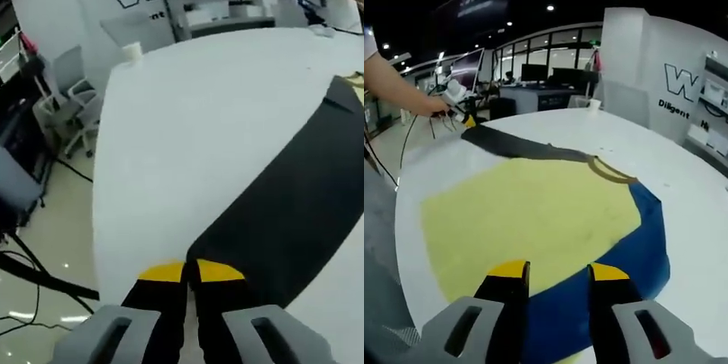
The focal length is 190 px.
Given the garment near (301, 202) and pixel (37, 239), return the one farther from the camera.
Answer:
pixel (37, 239)
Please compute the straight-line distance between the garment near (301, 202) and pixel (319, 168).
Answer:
approx. 5.0cm
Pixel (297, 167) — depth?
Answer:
approx. 17.7cm
